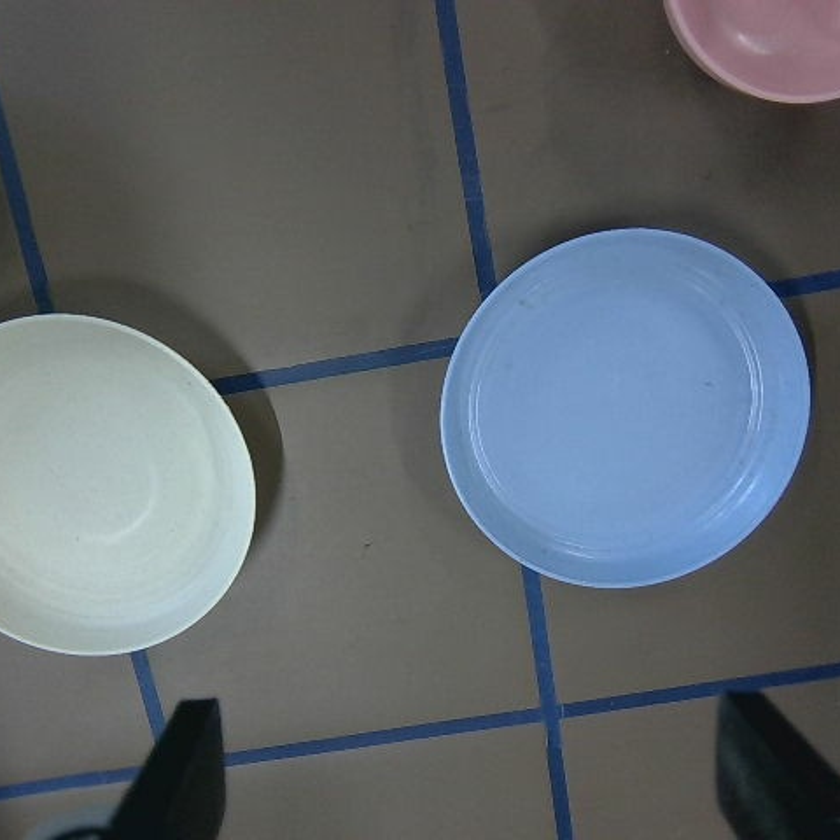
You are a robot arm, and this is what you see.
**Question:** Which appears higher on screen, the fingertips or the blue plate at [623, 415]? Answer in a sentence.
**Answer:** In the camera image, the blue plate at [623, 415] appears higher than the fingertips.

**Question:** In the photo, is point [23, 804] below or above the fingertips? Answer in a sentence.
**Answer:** In the photo, point [23, 804] is below the fingertips.

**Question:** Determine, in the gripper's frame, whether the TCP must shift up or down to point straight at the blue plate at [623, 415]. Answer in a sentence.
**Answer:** For pointing at the blue plate at [623, 415], the required vertical shift in the gripper's own frame is up.

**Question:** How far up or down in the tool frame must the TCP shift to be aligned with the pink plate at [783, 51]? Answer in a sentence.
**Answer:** For the arm to point straight at the pink plate at [783, 51], its up/down shift in the gripper frame is 0.222 m up.

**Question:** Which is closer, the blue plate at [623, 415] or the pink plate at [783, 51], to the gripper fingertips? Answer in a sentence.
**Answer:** The jaws are nearer to one of the blue plate at [623, 415] and the pink plate at [783, 51], namely the blue plate.

